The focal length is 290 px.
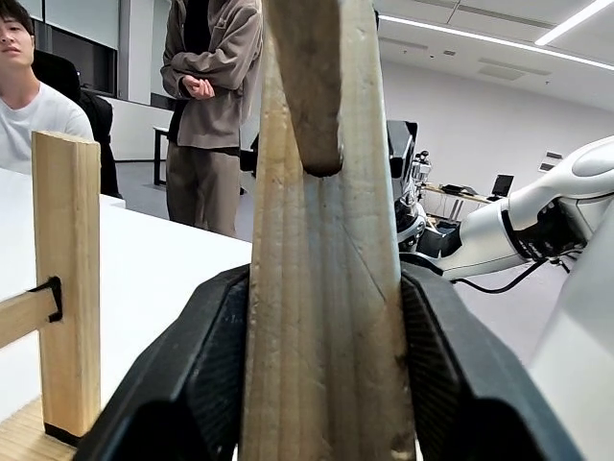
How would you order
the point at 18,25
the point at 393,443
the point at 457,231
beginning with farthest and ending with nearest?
the point at 18,25 > the point at 457,231 > the point at 393,443

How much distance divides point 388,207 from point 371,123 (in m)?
0.03

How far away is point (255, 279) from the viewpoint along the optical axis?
0.08 meters

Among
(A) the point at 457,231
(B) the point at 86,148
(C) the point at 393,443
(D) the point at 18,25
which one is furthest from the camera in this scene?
(D) the point at 18,25

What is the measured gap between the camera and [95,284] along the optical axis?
0.20 metres

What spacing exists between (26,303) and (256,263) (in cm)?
18.4

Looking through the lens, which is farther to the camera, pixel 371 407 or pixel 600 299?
pixel 600 299

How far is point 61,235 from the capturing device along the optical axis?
183 millimetres

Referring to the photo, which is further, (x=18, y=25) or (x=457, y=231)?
(x=18, y=25)

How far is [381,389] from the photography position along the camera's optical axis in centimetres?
7.0

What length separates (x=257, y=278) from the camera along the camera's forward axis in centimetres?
7.9

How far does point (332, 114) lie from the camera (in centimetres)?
6.6

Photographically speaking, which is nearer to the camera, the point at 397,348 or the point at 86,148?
the point at 397,348

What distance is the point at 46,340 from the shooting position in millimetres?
198

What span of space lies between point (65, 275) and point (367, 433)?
21.3cm

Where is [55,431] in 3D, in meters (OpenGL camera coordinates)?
(-0.192, -0.135, -0.211)

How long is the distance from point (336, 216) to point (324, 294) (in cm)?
2.2

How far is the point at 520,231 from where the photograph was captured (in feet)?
0.95

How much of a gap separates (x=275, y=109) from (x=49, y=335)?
221mm

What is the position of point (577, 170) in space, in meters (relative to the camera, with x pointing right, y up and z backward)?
(0.216, 0.065, -0.239)

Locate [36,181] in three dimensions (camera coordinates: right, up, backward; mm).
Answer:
(-170, 41, -177)

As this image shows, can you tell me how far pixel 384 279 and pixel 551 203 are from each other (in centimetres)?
27.6

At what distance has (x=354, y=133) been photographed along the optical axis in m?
0.09
